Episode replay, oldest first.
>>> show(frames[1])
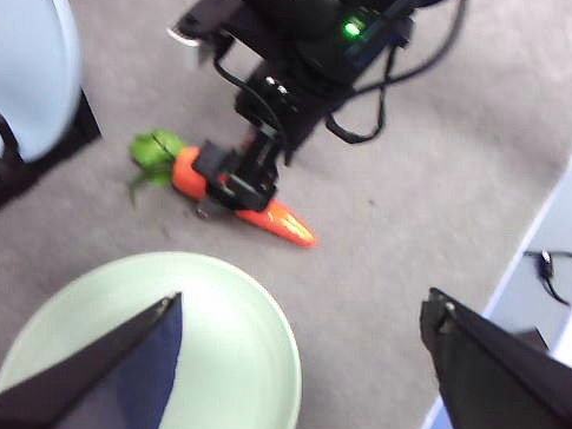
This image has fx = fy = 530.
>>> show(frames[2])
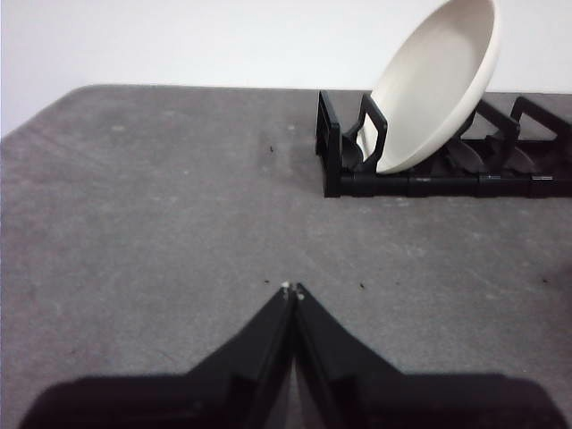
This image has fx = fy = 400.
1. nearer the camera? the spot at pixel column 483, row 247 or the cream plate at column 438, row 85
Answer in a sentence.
I'd say the spot at pixel column 483, row 247.
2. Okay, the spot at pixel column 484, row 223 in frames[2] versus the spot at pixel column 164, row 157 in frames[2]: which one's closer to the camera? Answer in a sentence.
The spot at pixel column 484, row 223 in frames[2] is in front.
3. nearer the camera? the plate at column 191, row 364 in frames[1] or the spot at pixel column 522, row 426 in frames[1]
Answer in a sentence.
The spot at pixel column 522, row 426 in frames[1] is in front.
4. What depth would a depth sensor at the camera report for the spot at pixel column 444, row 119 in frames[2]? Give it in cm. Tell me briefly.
Depth: 37.2 cm.
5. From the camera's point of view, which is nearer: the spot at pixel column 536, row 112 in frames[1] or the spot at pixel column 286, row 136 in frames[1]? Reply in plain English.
The spot at pixel column 286, row 136 in frames[1], by the look of it.
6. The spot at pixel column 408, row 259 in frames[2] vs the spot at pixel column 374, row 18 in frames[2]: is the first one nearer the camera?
yes
